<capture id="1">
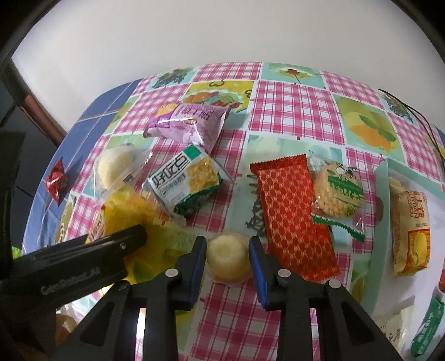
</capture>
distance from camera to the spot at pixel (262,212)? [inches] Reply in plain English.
Approximately 6.0 inches.
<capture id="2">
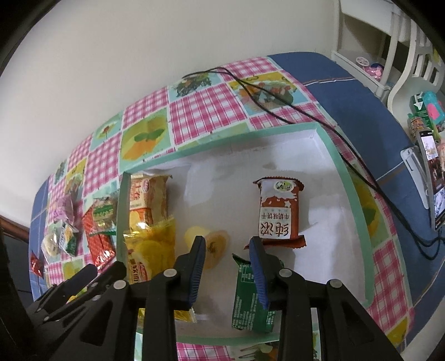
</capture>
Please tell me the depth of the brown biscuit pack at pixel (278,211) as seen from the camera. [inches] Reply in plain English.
About 6.4 inches.
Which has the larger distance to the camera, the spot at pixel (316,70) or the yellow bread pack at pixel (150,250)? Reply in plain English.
The spot at pixel (316,70) is further away.
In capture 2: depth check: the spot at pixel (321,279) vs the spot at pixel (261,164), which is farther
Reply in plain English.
The spot at pixel (261,164) is more distant.
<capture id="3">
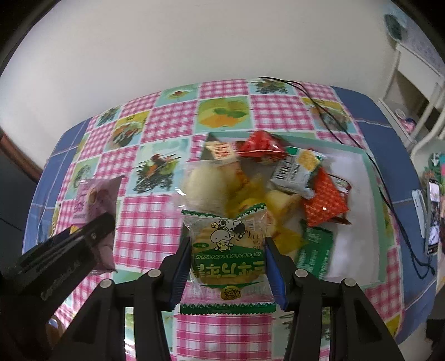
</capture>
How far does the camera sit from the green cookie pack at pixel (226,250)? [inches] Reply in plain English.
4.1 inches or so.
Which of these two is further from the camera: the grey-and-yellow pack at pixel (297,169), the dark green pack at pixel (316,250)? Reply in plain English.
That would be the grey-and-yellow pack.
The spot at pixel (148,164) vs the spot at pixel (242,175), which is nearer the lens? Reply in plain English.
It's the spot at pixel (242,175).
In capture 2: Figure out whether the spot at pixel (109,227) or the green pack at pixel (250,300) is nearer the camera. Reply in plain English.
The green pack at pixel (250,300) is nearer the lens.
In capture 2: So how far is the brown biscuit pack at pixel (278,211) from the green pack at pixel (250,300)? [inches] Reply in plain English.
approx 3.6 inches
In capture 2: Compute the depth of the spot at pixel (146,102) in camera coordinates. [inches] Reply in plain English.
I'd estimate 12.9 inches.
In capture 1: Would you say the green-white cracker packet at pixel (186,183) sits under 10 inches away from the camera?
yes
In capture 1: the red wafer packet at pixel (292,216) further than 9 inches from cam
no
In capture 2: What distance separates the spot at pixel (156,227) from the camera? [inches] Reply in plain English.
It's 6.2 inches away.
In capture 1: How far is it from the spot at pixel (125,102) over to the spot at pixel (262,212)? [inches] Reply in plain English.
I get 15.2 inches.
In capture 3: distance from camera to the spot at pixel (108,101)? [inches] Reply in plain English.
It's 16.5 inches away.
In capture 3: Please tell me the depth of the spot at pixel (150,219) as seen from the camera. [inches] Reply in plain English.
About 9.9 inches from the camera.
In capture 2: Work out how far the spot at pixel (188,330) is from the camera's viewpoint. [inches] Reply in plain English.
Maybe 6.1 inches.
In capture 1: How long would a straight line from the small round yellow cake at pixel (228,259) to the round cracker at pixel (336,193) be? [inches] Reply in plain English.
roughly 3.9 inches
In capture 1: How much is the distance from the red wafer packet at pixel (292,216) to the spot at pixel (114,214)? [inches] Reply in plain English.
Close to 6.0 inches.
